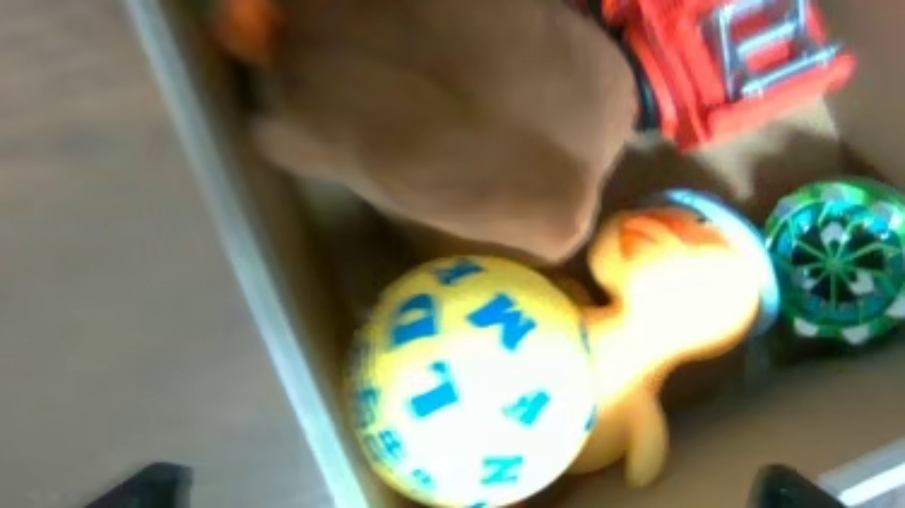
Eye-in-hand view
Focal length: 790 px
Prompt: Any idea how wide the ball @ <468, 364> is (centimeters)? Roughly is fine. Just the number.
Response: 6

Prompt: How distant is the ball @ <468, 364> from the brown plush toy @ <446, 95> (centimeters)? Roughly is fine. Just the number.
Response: 7

